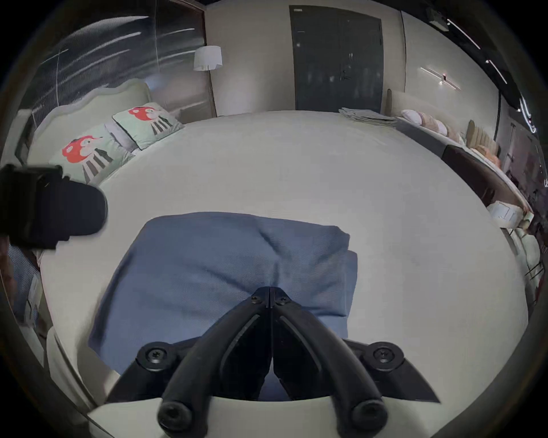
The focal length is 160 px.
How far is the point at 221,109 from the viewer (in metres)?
2.24

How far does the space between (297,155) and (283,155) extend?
29 mm

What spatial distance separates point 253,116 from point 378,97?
2473 millimetres

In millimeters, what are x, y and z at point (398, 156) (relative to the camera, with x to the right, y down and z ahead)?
(351, -180, 348)

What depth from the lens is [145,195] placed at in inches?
10.74

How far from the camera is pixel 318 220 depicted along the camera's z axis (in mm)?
188

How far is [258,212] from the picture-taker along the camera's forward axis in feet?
0.68

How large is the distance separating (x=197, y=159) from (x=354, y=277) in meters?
0.42

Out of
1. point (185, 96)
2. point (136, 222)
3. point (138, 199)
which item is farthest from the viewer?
point (185, 96)

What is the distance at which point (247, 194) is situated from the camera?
235mm

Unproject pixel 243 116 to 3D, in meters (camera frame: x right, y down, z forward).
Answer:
(-0.191, -0.653, 0.884)

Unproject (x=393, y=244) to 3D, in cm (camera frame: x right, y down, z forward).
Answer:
(13.8, 2.9, 15.3)

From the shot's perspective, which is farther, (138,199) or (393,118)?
(393,118)

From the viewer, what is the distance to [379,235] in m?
0.17

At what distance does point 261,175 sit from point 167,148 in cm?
56.0

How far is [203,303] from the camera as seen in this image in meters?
0.12

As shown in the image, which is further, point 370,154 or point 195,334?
point 370,154

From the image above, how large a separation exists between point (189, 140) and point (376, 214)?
0.71m

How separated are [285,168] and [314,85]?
8.532ft

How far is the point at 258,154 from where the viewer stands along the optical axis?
35.1 cm

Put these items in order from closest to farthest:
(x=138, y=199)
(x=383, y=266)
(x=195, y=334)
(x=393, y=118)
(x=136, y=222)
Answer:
1. (x=195, y=334)
2. (x=383, y=266)
3. (x=136, y=222)
4. (x=138, y=199)
5. (x=393, y=118)

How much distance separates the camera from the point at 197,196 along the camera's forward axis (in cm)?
24.4
